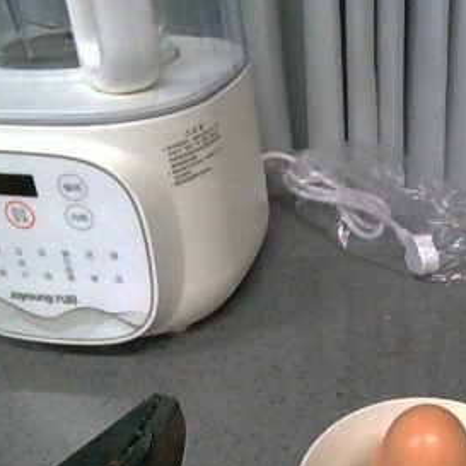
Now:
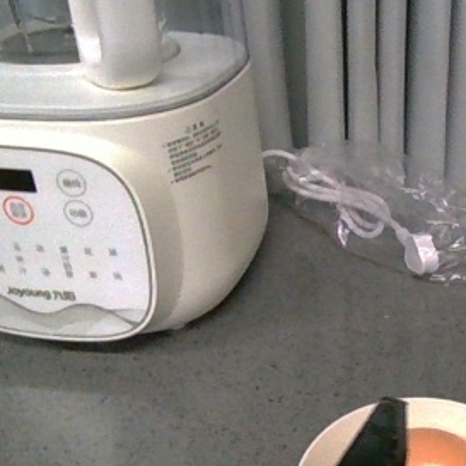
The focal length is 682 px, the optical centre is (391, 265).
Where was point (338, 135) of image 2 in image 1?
[338, 137]
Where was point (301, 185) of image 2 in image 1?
[301, 186]
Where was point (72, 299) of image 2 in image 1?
[74, 303]
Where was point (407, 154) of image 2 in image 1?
[406, 155]
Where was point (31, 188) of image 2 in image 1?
[32, 193]
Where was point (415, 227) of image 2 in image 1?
[415, 228]
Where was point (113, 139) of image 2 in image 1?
[114, 143]
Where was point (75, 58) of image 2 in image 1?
[75, 63]
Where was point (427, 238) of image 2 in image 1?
[427, 238]
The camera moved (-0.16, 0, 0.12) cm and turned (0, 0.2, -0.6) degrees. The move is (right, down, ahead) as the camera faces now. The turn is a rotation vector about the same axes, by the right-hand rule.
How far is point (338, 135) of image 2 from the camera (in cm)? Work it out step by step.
Match in image 1: (338, 137)
Lens distortion: small
Corrected for the turn = (338, 137) rotated by (0, -0.2, 0.6) degrees = (337, 136)
Disparity in x = 337 − 338 = -1 px, too small to triangulate
Depth ≈ 65.7 cm
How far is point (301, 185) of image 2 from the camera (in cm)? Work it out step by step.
Match in image 1: (301, 186)
Lens distortion: small
Corrected for the turn = (301, 186) rotated by (0, -0.2, 0.6) degrees = (299, 185)
Disparity in x = 299 − 301 = -2 px, too small to triangulate
Depth ≈ 63.7 cm
